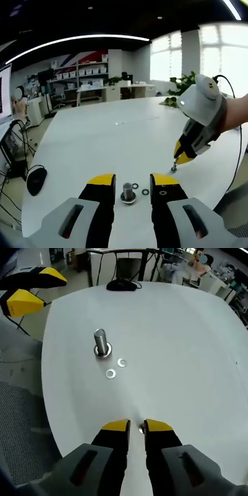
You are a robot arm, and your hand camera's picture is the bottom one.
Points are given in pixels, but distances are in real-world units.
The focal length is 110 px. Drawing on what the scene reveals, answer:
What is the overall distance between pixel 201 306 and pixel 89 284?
2.09 m

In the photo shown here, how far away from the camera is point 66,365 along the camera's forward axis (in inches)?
8.37

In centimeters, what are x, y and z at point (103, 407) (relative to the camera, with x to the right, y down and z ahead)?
(-3.7, 6.3, 18.7)

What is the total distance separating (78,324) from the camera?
25.3 centimetres

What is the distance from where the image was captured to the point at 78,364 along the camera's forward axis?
21.5cm

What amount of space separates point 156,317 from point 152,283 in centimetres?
27.1

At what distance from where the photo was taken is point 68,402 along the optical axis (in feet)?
0.61

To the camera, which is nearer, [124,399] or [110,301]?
[124,399]

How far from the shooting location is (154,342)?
0.783 ft

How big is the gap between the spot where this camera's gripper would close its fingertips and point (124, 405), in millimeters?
67

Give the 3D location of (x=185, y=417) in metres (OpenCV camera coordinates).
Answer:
(0.122, 0.093, 0.180)

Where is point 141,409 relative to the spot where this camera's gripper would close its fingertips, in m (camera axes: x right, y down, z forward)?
(0.007, 0.013, 0.061)

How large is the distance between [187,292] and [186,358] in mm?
427

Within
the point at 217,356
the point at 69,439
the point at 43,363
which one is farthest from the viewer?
the point at 217,356

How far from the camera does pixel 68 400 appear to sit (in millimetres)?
188

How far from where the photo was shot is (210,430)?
166 millimetres

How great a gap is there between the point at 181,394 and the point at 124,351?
0.488 feet

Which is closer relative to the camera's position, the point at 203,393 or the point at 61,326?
the point at 203,393

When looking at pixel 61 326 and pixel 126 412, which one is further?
pixel 61 326

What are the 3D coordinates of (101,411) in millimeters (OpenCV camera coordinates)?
(-41, 70, 184)

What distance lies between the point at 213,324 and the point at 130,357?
1.231ft

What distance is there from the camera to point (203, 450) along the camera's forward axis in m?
0.15

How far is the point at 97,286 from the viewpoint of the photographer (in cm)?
33.5

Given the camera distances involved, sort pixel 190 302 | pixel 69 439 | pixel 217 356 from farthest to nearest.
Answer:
pixel 190 302
pixel 217 356
pixel 69 439

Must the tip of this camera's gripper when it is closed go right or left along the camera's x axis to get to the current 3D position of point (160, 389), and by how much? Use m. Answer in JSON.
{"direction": "right", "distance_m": 0.047}

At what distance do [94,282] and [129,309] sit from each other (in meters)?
1.90

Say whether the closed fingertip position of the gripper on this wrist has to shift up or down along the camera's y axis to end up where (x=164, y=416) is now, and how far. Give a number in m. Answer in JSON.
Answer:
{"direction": "down", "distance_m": 0.030}
